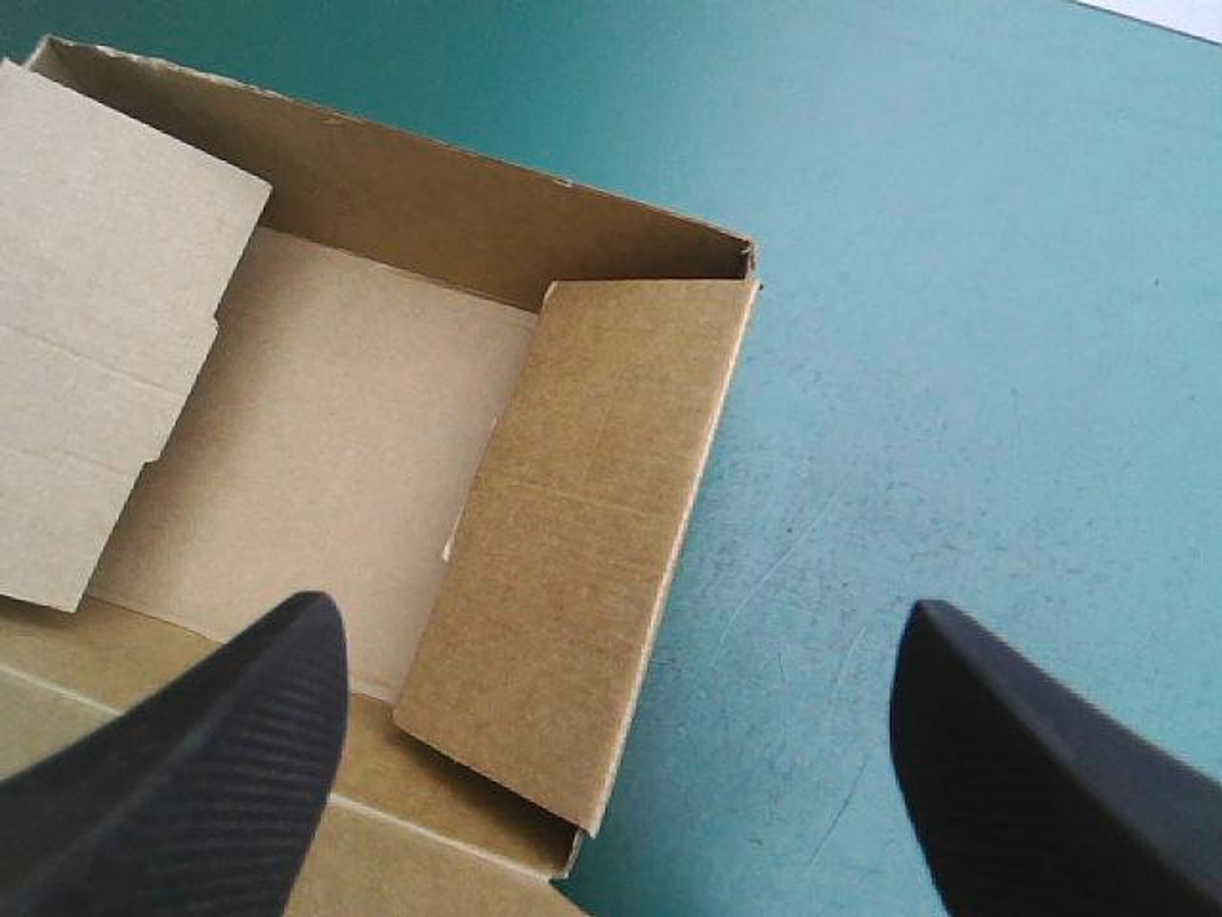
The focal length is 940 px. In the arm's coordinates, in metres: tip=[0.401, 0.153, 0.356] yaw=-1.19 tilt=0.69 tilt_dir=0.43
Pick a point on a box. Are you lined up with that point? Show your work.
Box: at (392, 371)
Going straight down, the gripper lands at: (632, 703)
Error right in the picture ≈ -0.110 m
Error up in the picture ≈ 0.145 m
Picture right, in the arm's axes = (cos(yaw), sin(yaw)) = (cos(-1.19), sin(-1.19)) = (0.372, -0.928)
Picture up, in the arm's axes = (-sin(yaw), cos(yaw)) = (0.928, 0.372)
Move = error right × picture right + error up × picture up = -0.110 × (0.372, -0.928) + 0.145 × (0.928, 0.372) = (0.094, 0.156) m
Target = tip + move = (0.401, 0.153) + (0.094, 0.156) = (0.495, 0.309) m
Distance to move = √(0.094² + 0.156²) = 0.182 m
Lined up (within 0.02 m)? 0.182 ≥ 0.02, so no
